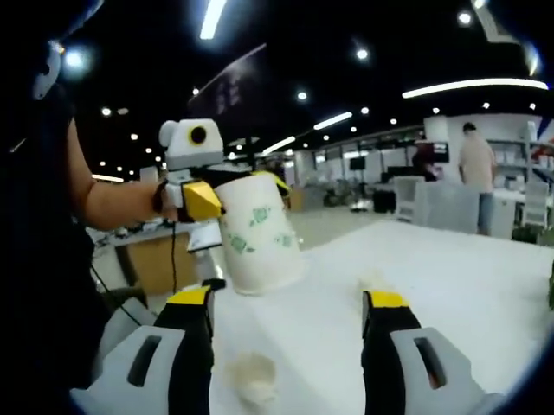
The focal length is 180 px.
Q1. Does a 0.067 meters opening suffice to grasp the white paper cup seen at 260,242 across its width?
1: Yes
2: No
A1. 1

